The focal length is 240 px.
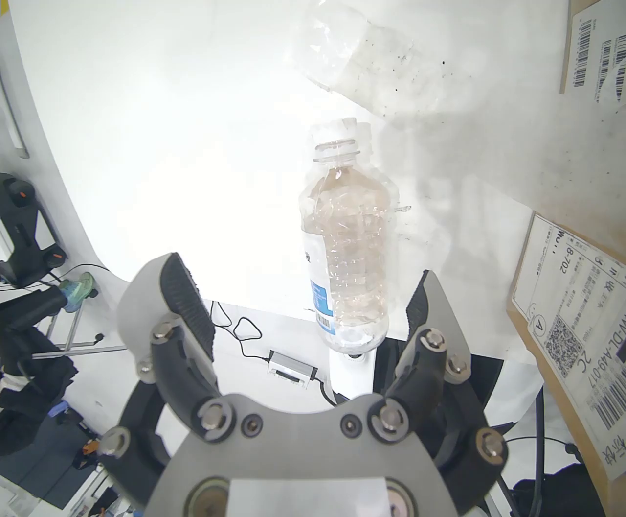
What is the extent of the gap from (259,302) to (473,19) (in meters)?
0.308

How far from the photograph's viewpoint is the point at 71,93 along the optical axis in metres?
0.228

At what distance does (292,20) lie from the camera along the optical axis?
15.2 cm

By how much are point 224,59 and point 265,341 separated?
132.1cm

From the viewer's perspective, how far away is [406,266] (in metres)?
0.217

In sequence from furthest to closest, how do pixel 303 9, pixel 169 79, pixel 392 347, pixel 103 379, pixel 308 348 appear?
pixel 103 379, pixel 308 348, pixel 392 347, pixel 169 79, pixel 303 9

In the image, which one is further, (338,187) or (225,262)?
(225,262)

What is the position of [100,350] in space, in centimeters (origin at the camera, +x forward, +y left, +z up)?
(170.7, 156.8, -69.3)

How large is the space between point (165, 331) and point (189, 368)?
19mm

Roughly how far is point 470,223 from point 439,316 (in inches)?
4.99

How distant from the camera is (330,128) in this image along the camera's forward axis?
0.179 meters

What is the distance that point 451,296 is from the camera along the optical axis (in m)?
0.218

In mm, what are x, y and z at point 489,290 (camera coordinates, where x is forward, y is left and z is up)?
(204, -168, -27)

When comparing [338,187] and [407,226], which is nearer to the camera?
[338,187]

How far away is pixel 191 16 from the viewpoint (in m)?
0.165

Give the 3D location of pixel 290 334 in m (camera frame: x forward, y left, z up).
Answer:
(1.253, 0.075, -0.394)

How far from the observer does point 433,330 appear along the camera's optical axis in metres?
0.088

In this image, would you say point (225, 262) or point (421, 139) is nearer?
point (421, 139)

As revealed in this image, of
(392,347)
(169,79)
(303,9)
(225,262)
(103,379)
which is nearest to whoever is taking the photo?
(303,9)

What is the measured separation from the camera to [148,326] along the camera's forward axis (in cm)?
8.3

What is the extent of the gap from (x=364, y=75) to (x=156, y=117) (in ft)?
0.636

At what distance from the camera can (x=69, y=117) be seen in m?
0.244

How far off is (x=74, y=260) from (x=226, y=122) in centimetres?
206.7
